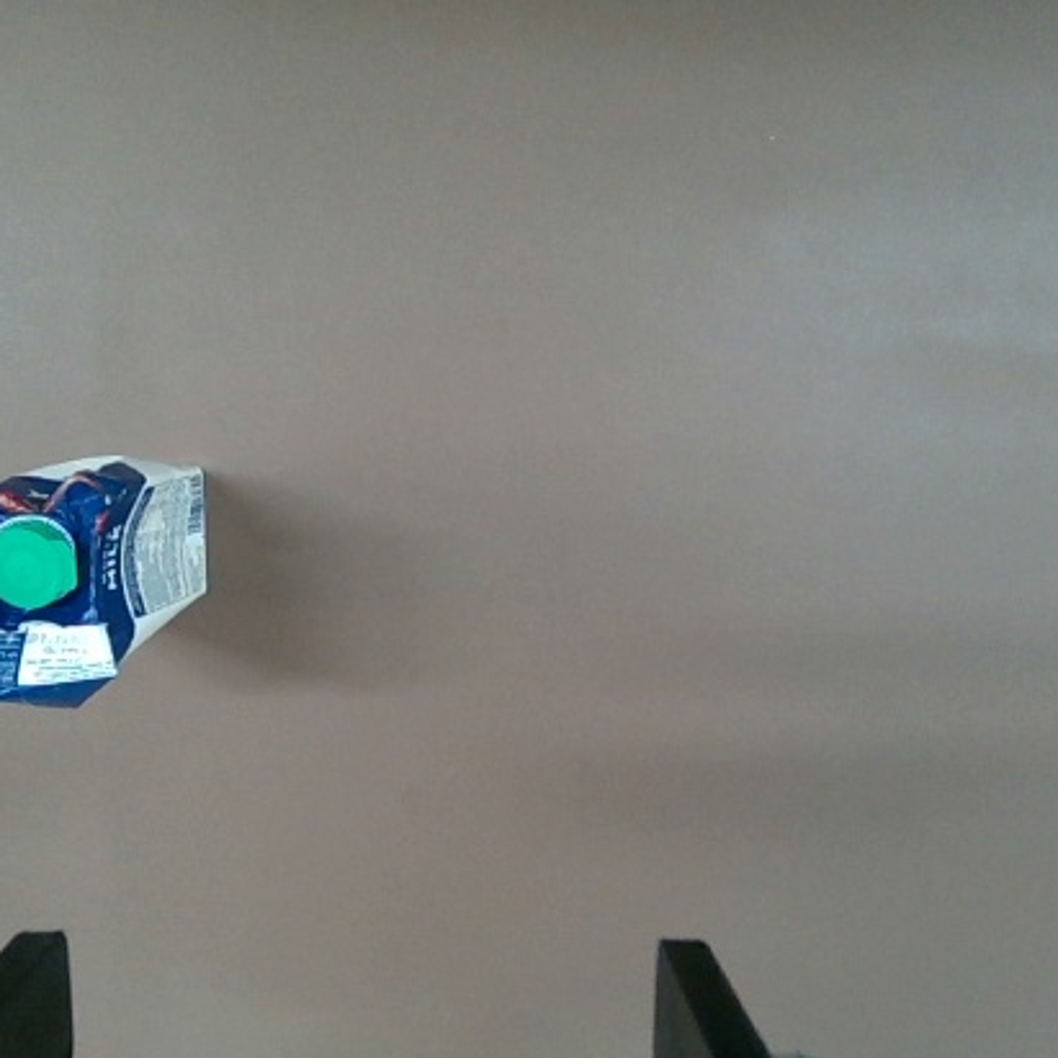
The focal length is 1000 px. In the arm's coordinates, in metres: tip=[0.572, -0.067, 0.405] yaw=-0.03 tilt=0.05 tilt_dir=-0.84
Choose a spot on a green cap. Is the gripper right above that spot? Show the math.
Green cap: at (29, 565)
Going straight down, the gripper lands at: (386, 597)
Error right in the picture ≈ -0.124 m
Error up in the picture ≈ 0.045 m
Picture right, in the arm's axes = (cos(yaw), sin(yaw)) = (cos(-0.03), sin(-0.03)) = (1.000, -0.030)
Picture up, in the arm's axes = (-sin(yaw), cos(yaw)) = (0.030, 1.000)
Move = error right × picture right + error up × picture up = -0.124 × (1.000, -0.030) + 0.045 × (0.030, 1.000) = (-0.123, 0.049) m
New position = tip + move = (0.572, -0.067) + (-0.123, 0.049) = (0.449, -0.018) m
Distance to move = √((-0.123)² + 0.049²) = 0.132 m
Lined up (within 0.02 m)? 0.132 ≥ 0.02, so no
